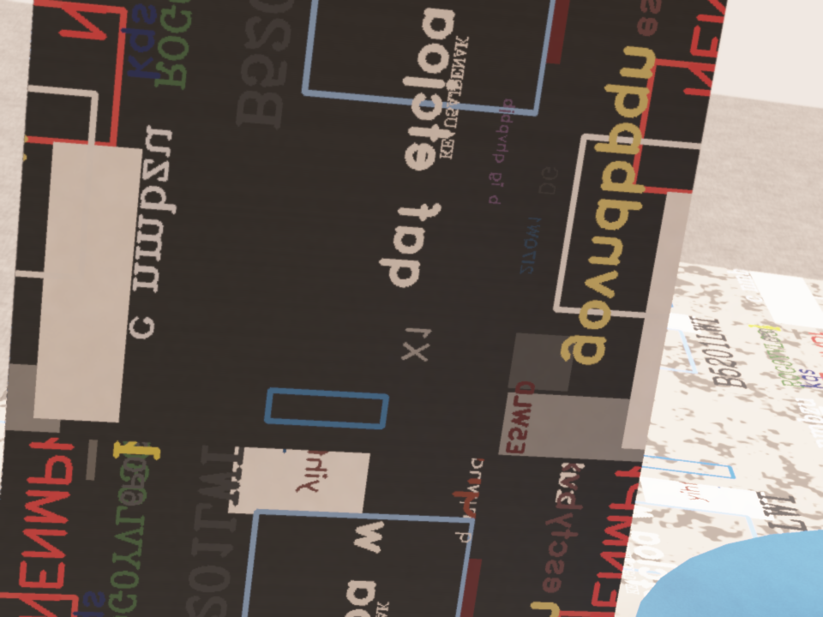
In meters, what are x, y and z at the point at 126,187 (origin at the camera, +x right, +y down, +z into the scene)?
(-0.076, -0.032, 0.506)

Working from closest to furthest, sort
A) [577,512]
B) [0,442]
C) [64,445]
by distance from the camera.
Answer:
[64,445]
[577,512]
[0,442]

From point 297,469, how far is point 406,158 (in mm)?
96

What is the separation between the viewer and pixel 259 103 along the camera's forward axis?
1.654ft

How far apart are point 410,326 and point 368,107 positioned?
64 mm

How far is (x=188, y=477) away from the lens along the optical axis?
53.7 cm

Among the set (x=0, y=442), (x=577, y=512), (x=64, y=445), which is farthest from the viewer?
(x=0, y=442)

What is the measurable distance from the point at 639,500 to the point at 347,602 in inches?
9.96

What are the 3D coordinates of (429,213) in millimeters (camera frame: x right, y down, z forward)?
(5, -26, 523)

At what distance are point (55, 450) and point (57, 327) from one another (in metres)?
0.036

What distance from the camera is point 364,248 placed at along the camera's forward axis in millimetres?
523

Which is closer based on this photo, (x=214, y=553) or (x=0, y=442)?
(x=214, y=553)

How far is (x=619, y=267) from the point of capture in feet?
1.767

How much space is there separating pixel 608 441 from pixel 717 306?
513 mm

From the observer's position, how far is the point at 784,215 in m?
3.991

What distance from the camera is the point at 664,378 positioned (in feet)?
3.058

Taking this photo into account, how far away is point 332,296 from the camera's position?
52.6cm

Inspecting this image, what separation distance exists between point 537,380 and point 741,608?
0.583ft

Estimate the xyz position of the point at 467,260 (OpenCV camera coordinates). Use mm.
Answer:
(16, -13, 530)

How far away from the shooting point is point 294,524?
54.8 centimetres

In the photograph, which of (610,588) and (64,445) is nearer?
(64,445)

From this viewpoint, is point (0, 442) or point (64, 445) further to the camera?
point (0, 442)

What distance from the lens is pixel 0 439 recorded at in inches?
29.95
